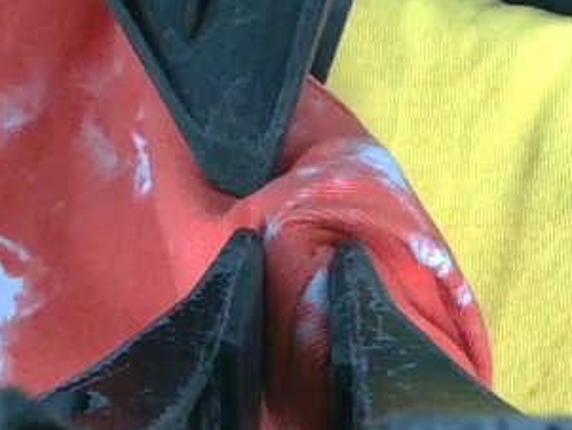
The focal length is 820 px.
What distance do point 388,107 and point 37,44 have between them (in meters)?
0.119

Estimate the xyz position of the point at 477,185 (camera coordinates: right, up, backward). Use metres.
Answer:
(0.066, 0.010, -0.277)

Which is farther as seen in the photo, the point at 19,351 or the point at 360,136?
the point at 19,351

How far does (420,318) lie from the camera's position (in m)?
0.143

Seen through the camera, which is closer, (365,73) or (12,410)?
(12,410)

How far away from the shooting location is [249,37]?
15.5cm

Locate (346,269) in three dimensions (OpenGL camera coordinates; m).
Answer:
(0.009, -0.008, -0.122)

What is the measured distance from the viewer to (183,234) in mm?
179

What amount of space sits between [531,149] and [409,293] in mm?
145

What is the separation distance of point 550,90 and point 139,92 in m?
0.137

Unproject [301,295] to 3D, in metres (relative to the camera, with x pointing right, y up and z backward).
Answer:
(0.003, -0.013, -0.131)

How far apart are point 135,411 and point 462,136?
0.220m

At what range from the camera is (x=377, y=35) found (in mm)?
279

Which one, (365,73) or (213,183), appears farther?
(365,73)

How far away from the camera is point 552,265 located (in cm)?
26.6

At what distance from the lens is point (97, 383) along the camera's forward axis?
0.085m

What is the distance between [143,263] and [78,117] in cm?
5.4

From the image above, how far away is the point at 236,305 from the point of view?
0.109 metres

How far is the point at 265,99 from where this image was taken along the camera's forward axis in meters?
0.160

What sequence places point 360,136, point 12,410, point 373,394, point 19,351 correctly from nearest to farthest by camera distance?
point 12,410
point 373,394
point 360,136
point 19,351

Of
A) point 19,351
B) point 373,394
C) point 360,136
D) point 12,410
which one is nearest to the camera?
point 12,410

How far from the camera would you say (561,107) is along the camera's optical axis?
0.267m

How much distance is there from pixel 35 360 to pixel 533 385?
15.7 centimetres
